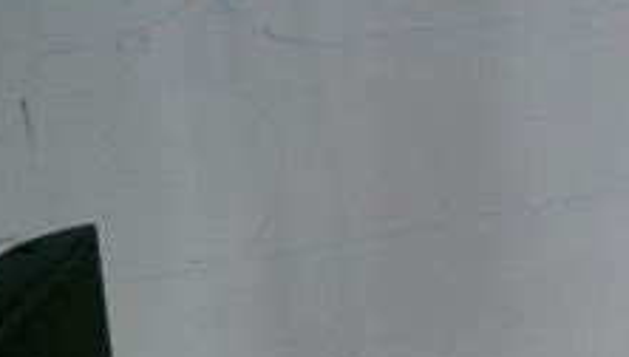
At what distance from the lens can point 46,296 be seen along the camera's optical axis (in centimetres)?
7.8

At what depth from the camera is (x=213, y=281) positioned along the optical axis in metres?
0.217

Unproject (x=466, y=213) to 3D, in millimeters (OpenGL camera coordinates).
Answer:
(58, -14, -232)

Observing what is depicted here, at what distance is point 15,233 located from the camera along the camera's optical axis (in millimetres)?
202

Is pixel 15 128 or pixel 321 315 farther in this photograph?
pixel 321 315

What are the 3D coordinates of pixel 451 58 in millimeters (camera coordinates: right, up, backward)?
(49, 43, -223)

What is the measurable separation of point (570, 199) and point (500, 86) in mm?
55

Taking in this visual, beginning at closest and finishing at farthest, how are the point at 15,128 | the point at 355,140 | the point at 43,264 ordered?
the point at 43,264, the point at 15,128, the point at 355,140

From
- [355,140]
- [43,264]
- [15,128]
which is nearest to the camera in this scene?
[43,264]

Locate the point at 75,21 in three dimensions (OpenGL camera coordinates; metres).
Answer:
(-0.075, 0.049, -0.197)

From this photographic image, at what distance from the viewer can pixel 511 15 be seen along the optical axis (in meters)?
0.225

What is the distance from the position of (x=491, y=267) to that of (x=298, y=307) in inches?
3.04

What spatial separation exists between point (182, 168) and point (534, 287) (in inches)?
5.68

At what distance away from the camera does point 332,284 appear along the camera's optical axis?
22.6 centimetres

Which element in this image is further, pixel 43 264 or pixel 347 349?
pixel 347 349

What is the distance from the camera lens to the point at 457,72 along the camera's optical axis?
22.4 cm

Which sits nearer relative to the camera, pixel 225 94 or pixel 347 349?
pixel 225 94

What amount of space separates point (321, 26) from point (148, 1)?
0.057 meters

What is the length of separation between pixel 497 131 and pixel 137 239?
136mm

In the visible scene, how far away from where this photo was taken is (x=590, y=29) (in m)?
0.232

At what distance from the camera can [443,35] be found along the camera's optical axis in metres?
0.221

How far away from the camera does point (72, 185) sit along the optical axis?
204 mm
